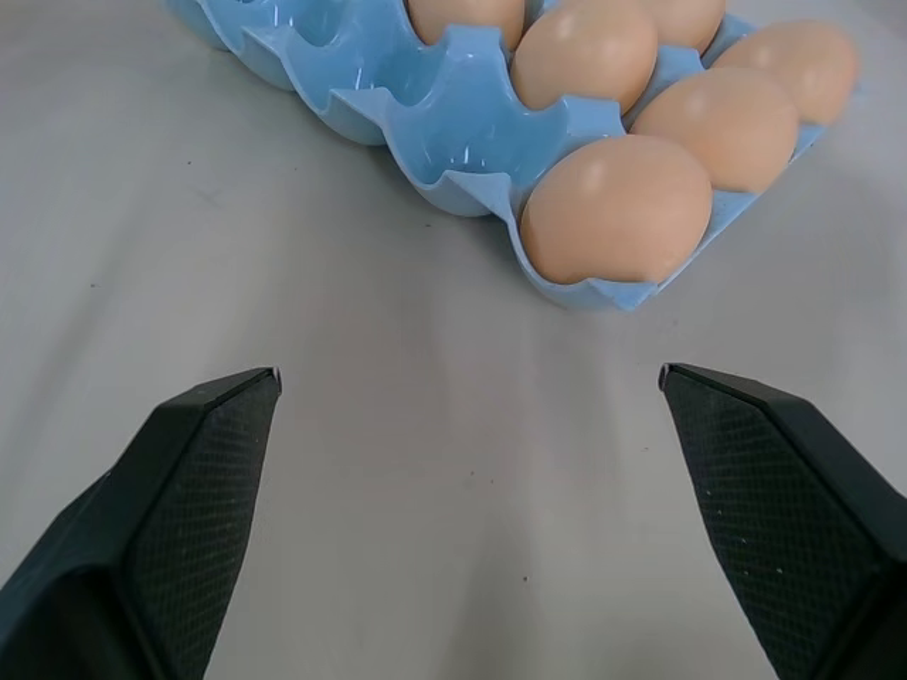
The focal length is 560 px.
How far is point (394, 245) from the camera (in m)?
0.181
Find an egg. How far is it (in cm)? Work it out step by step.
Position in the image: (621, 211)
Endpoints: (524, 211), (710, 208)
Span in pixels = √((710 − 524)² + (211 − 208)²) = 186 px
Physical span ≈ 5.0 cm
Depth = focal length × physical span ÷ span in pixels = 560 × 5.0 ÷ 186 = 15.1 cm
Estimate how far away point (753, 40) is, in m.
0.193
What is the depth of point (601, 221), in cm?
14.9
